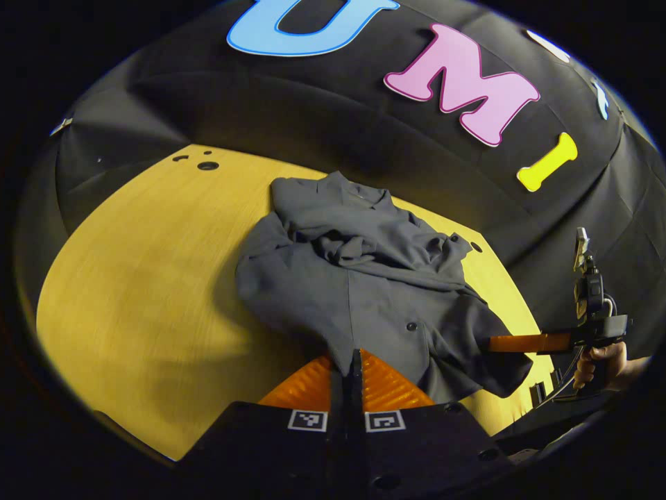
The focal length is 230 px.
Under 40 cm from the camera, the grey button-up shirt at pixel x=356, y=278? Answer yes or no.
yes
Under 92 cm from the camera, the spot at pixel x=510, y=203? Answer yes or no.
yes
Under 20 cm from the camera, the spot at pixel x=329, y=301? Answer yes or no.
no
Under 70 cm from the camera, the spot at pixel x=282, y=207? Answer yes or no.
yes
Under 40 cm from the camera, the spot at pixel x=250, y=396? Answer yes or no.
yes
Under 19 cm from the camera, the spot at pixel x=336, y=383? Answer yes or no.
yes
